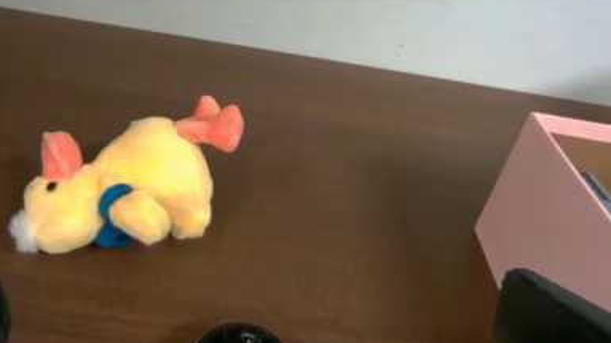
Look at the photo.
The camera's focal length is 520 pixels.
In a list sorted by increasing x-coordinate, would an object exactly at the image centre come after or before the yellow plush toy at x=114, y=201? after
Is the strip of image to the left of the yellow plush toy at x=114, y=201 narrower than the strip to its right? yes
